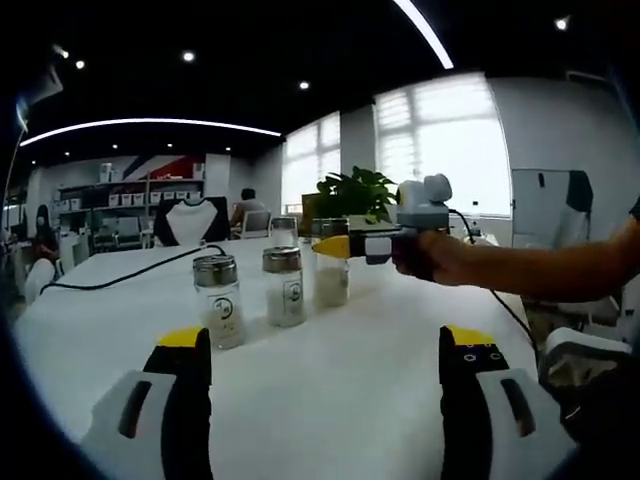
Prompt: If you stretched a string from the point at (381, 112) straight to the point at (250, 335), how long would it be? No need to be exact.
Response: 3120 millimeters.

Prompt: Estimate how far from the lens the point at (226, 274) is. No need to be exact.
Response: 173 millimeters.

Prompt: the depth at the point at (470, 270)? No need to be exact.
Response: 211 millimeters.

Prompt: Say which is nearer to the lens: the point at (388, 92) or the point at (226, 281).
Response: The point at (226, 281).

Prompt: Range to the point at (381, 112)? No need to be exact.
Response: 2526 millimeters.

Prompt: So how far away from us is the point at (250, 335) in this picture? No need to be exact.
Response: 201 millimeters.

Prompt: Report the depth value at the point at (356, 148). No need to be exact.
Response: 2868 millimeters.

